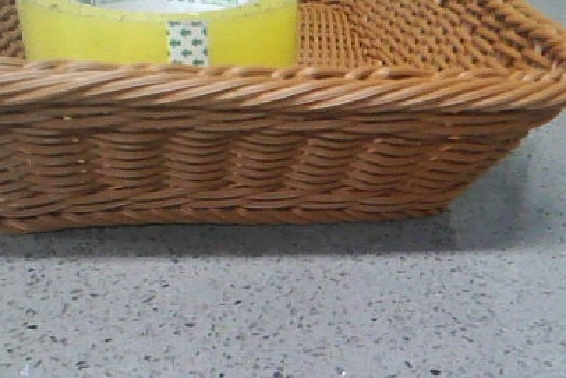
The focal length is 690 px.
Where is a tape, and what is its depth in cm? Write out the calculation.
Position in the image: (121, 20)
Edges: (20, 22), (296, 22)
Size in pixels = 296 - 20 = 276 px
Physical size ~ 10.3 cm
Distance from the camera = focal length * physical size / size in pixels = 690 * 10.3 / 276 = 25.8 cm
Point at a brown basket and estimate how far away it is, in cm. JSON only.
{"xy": [423, 78], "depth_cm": 19.8}
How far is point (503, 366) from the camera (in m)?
0.198
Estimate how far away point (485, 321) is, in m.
0.214
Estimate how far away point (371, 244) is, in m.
0.247
